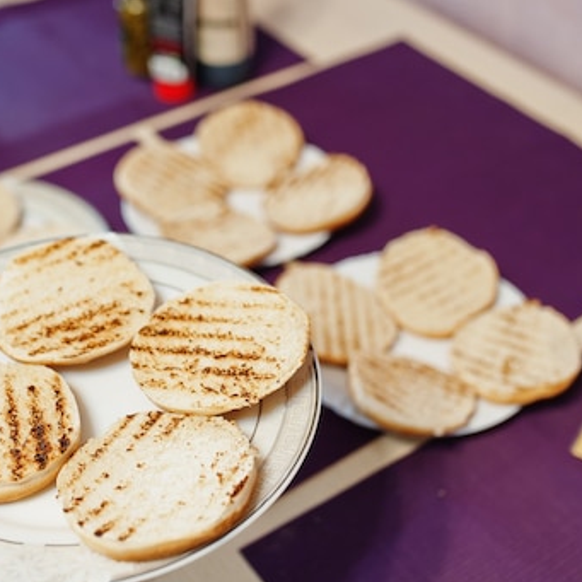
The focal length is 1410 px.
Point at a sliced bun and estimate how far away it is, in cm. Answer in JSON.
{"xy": [157, 485], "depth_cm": 73.0}
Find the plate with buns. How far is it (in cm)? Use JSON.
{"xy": [77, 427], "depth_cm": 74.9}
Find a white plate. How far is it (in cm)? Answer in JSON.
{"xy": [101, 401], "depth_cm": 77.9}
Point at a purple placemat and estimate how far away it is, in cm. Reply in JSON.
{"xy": [483, 181], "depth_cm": 111.9}
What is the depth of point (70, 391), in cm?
77.1
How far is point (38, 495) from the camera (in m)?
0.74
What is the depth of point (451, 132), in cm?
118.3
